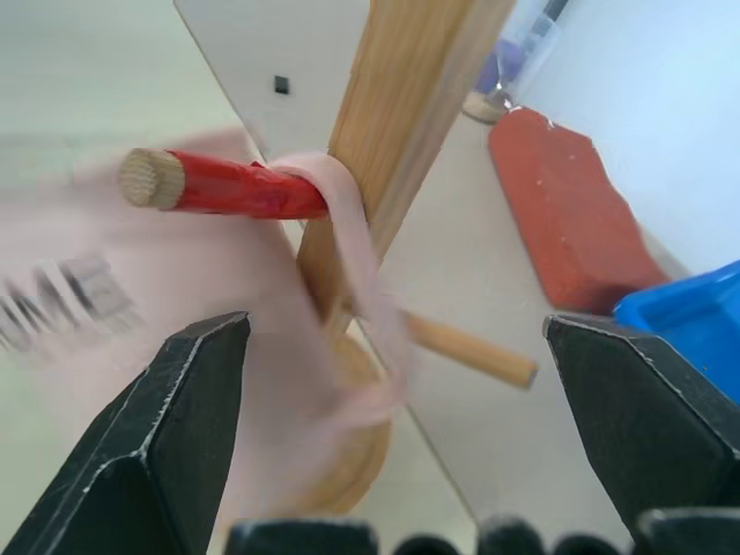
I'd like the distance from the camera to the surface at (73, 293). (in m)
About 0.112m from the camera.
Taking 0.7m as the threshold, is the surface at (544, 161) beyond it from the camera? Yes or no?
no
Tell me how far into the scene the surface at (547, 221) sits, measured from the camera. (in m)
Somewhere near 0.398m.
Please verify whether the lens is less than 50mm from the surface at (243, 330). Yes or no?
no
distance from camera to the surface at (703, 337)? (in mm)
The camera is 414mm from the surface at (703, 337).
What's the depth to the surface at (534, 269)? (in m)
I'd say 0.406m.
